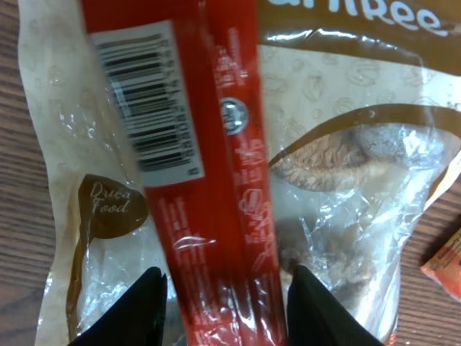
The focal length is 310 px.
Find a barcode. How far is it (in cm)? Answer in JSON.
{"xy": [136, 50], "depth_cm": 5.9}
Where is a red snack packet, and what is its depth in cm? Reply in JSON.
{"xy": [211, 209], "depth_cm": 7.0}
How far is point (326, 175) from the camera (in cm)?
8.5
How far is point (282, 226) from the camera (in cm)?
9.1
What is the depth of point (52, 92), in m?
0.080
